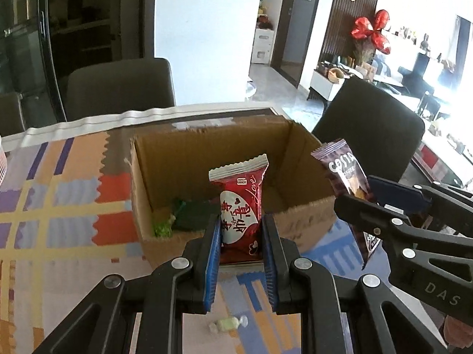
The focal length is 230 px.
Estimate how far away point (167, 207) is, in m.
0.345
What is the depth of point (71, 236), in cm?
28.0
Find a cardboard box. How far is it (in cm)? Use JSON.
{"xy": [173, 162], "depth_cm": 29.2}
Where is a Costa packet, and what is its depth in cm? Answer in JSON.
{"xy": [344, 172], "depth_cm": 14.8}
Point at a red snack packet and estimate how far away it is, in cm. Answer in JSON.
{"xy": [240, 180], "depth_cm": 12.1}
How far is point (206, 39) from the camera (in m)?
1.168
